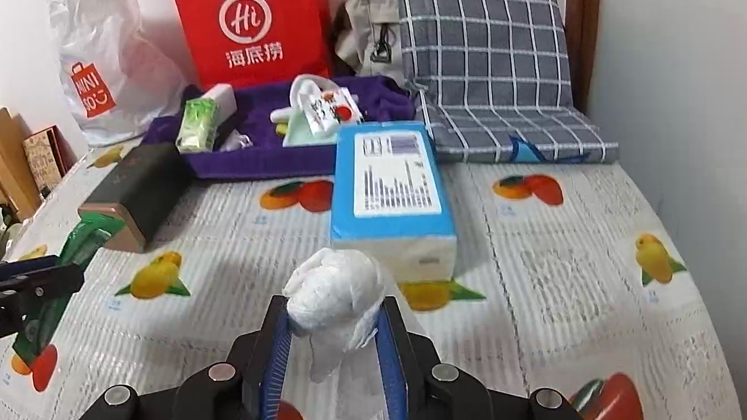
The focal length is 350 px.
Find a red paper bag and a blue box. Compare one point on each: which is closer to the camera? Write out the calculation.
Red paper bag: at (252, 5), depth: about 44.8 cm
Blue box: at (390, 204), depth: about 25.3 cm
Depths: 25.3 < 44.8
Closer: blue box
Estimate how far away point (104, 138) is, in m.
0.547
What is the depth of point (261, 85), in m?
0.535
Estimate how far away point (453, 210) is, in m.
0.321
